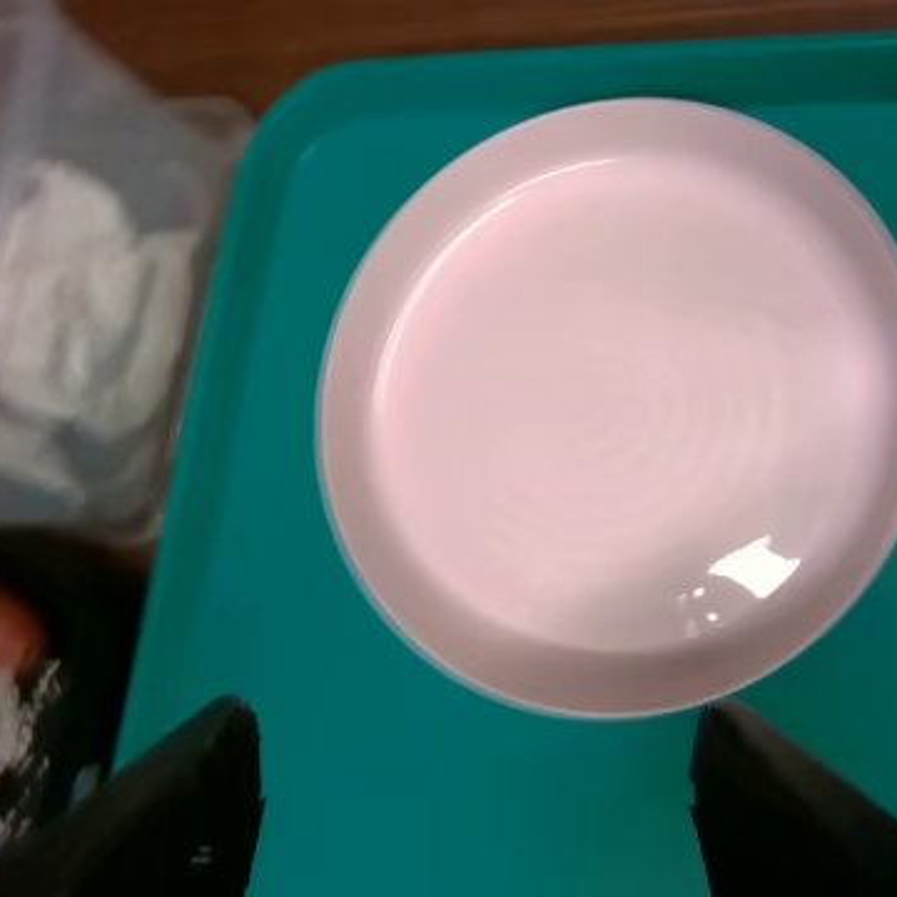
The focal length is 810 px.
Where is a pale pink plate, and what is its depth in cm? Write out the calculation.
Pixel: (624, 394)
Endpoints: (625, 100), (625, 713)
Apparent size = 713 - 100 = 613 px
Actual size ~ 18.7 cm
Distance from the camera = focal length * actual size / apparent size = 810 * 18.7 / 613 = 24.7 cm
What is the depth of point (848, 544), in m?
0.218
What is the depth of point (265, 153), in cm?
31.9
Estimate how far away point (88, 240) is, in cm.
32.7
